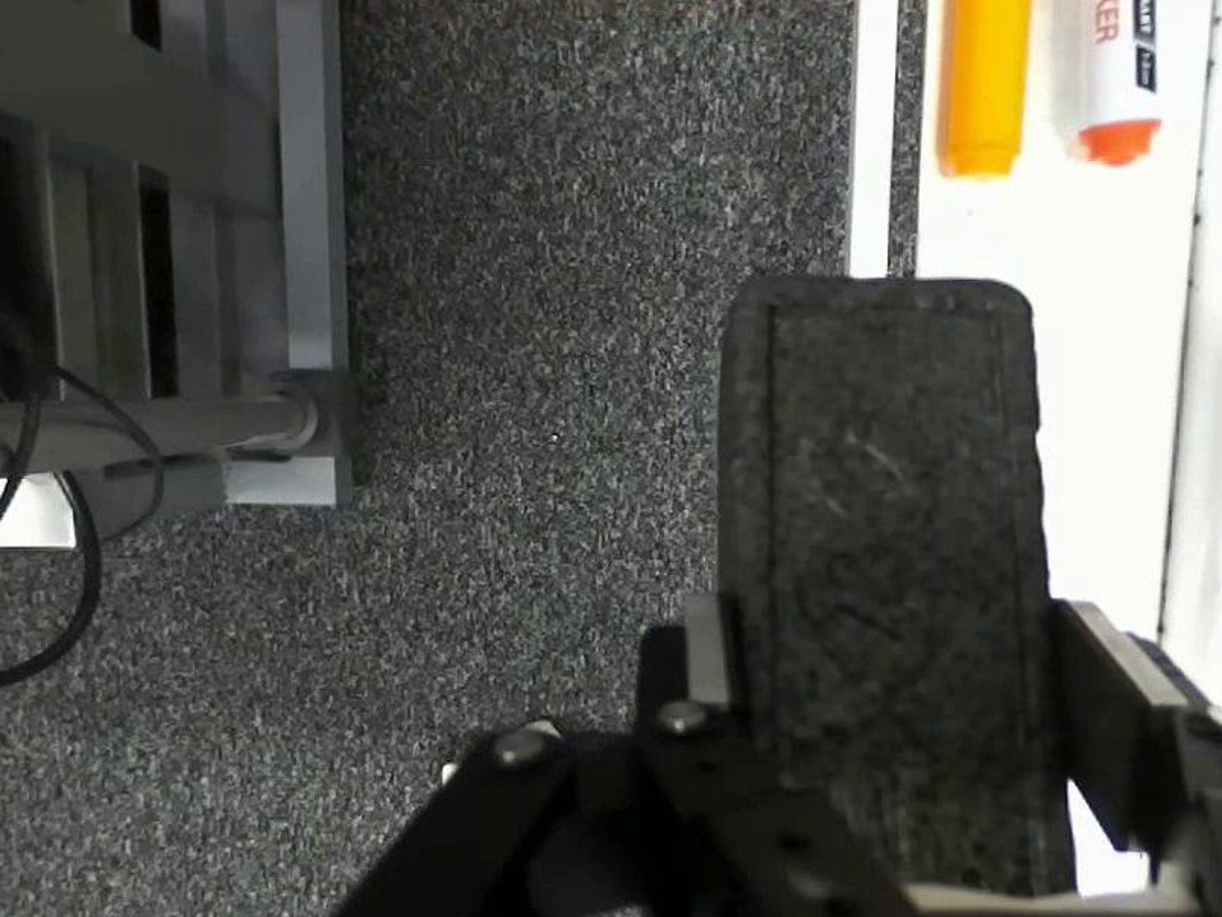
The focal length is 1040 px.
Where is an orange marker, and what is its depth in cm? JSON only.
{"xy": [979, 111], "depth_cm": 23.1}
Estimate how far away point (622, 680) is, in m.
1.070
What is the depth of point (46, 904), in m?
1.120
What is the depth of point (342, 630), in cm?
106.8
